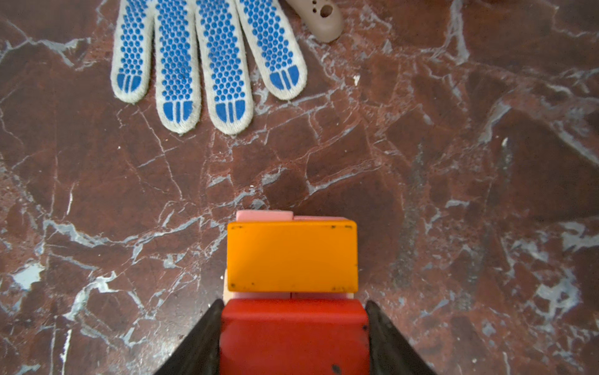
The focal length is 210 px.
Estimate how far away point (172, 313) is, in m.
0.138
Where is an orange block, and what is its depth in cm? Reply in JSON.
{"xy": [296, 255], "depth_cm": 9.4}
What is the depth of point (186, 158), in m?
0.143
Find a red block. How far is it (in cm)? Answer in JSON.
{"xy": [279, 336], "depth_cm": 8.2}
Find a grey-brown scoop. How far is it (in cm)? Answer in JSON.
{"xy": [319, 13], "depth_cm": 13.3}
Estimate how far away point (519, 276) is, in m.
0.132
